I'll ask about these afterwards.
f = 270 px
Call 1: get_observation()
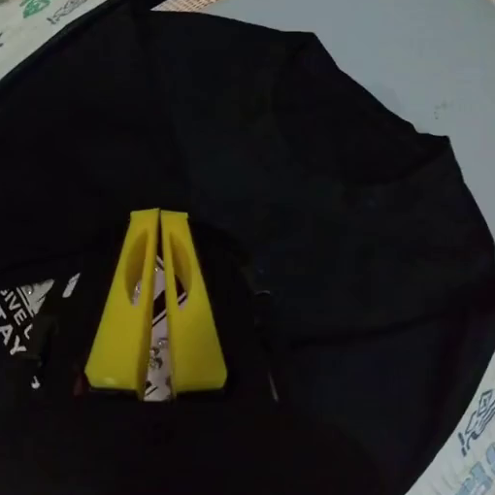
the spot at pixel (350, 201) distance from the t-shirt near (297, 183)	3.9 cm
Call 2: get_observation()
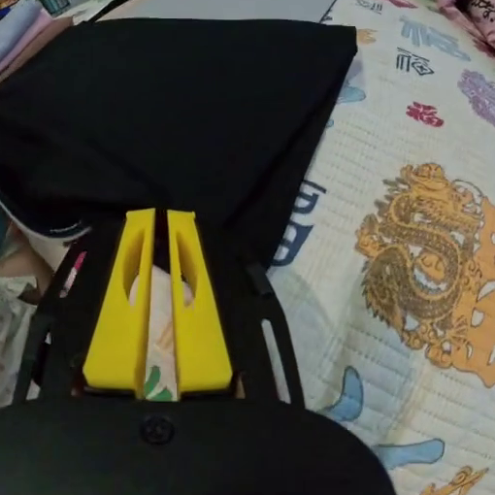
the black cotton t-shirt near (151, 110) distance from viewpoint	25.7 cm
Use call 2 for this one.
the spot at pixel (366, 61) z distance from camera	31.6 cm
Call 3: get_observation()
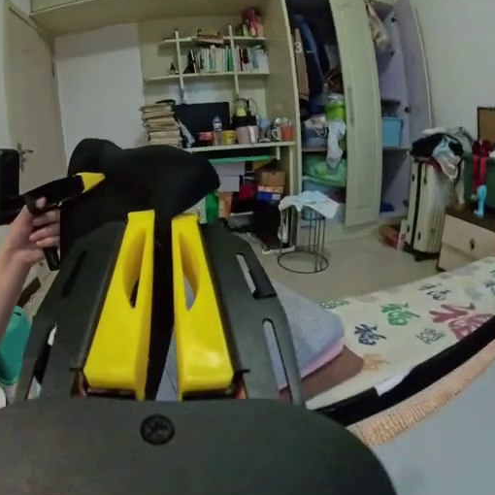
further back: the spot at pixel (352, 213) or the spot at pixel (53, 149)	the spot at pixel (352, 213)
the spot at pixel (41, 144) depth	175.3 cm
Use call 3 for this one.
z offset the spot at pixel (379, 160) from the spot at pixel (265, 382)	245.2 cm
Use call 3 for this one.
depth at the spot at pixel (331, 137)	235.1 cm
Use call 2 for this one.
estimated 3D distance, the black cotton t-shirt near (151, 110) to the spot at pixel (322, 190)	19.2 cm
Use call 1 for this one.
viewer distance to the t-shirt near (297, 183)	18.5 cm
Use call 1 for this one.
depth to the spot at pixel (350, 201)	18.6 cm
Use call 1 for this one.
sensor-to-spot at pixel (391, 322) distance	17.0 cm
